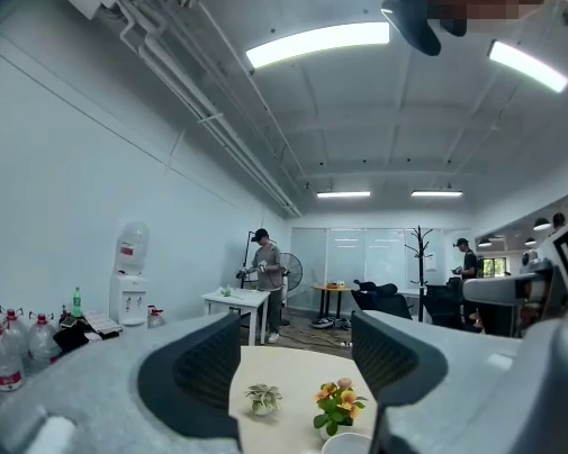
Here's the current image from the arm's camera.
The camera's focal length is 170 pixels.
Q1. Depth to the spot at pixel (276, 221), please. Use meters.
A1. The spot at pixel (276, 221) sits about 4.751m away.

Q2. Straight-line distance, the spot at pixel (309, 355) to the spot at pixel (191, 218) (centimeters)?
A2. About 220.9cm, straight-line.

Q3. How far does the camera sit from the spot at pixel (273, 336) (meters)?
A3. That's 2.312m.

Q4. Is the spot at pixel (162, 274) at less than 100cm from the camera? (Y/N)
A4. N

